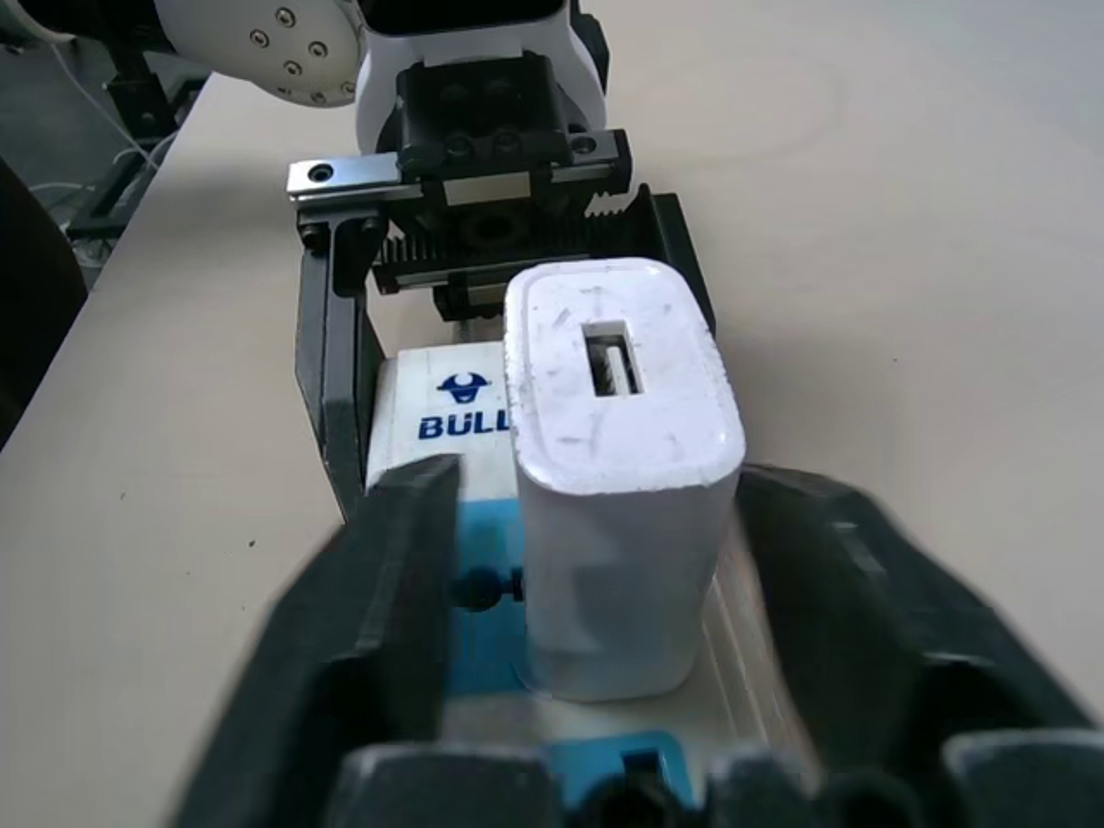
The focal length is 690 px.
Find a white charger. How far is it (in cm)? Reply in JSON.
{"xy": [623, 468], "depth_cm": 8.1}
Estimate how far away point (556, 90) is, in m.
0.157
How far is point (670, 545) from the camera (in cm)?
8.6
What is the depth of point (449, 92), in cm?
15.3
